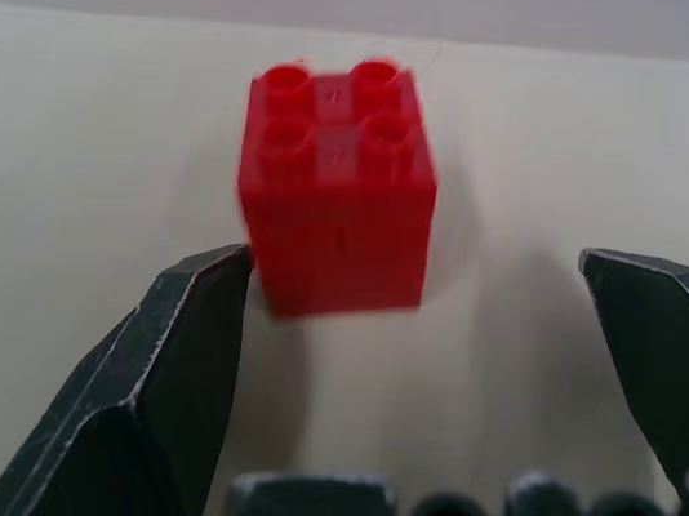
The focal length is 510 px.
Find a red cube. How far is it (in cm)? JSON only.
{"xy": [338, 181], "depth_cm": 8.4}
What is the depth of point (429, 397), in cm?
9.3
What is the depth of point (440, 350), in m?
0.10
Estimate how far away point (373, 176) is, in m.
0.09
